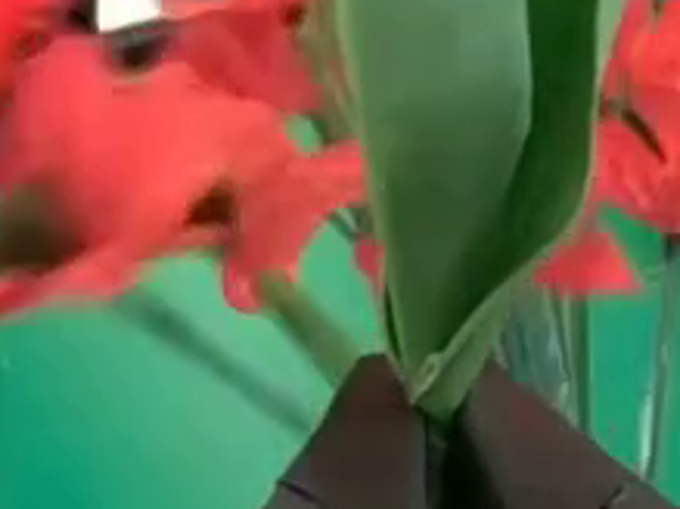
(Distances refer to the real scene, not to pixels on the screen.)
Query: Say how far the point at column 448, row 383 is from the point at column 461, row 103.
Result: My estimate is 26 millimetres.
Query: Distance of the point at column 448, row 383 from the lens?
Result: The camera is 94 millimetres from the point at column 448, row 383.
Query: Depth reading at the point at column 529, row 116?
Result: About 91 millimetres.
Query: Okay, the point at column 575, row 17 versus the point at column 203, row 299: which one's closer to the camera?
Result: The point at column 575, row 17, by the look of it.
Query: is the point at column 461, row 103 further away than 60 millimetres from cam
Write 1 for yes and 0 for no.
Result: 1
